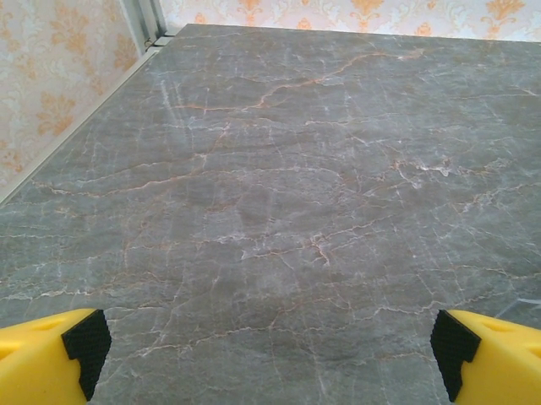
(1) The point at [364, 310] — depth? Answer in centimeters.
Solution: About 17.0 centimeters.
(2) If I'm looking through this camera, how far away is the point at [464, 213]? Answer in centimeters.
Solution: Depth: 20.6 centimeters.
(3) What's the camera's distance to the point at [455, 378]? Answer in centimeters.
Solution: Estimated at 8.5 centimeters.
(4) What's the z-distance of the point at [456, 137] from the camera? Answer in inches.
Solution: It's 9.9 inches away.
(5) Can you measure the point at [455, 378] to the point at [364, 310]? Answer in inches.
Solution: Best guess: 3.4 inches.
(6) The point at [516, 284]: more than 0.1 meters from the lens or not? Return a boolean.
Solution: true
